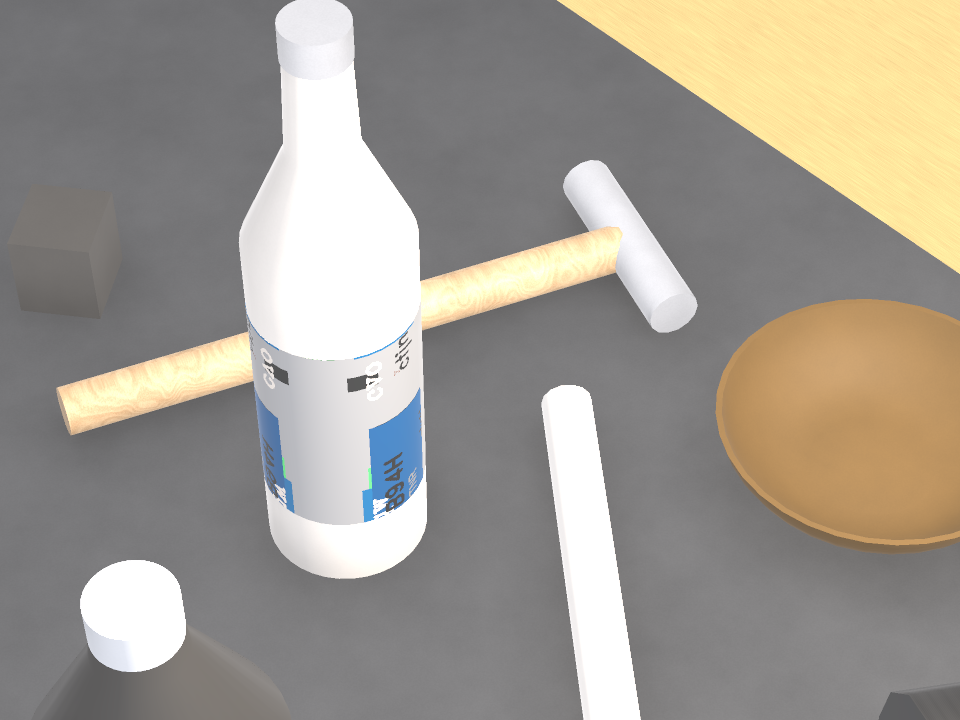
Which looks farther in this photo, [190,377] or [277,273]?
[190,377]

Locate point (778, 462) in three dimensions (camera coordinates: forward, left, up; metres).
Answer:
(1.129, -0.145, -0.050)

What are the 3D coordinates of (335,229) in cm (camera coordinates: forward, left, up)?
(94.0, 5.9, 5.3)

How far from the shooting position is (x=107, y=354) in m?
1.187

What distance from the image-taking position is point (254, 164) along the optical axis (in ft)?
4.220

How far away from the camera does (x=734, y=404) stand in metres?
1.127

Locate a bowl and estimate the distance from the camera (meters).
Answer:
[851,423], 1.149 meters

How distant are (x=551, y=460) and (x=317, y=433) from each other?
14.7 centimetres

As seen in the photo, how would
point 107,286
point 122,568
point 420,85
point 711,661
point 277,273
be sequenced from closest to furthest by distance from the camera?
point 122,568 < point 277,273 < point 711,661 < point 107,286 < point 420,85

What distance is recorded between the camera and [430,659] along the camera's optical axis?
3.466 ft

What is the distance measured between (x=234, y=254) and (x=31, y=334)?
117mm

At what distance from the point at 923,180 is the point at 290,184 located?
141.1 cm

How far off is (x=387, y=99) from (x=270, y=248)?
38.7 centimetres

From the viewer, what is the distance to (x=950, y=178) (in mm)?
2251

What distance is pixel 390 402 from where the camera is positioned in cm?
101.1

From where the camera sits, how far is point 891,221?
87.01 inches

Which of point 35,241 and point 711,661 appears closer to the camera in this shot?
point 711,661

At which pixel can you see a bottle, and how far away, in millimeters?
(334, 320), 961 millimeters

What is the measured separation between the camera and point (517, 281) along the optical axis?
1.194 metres
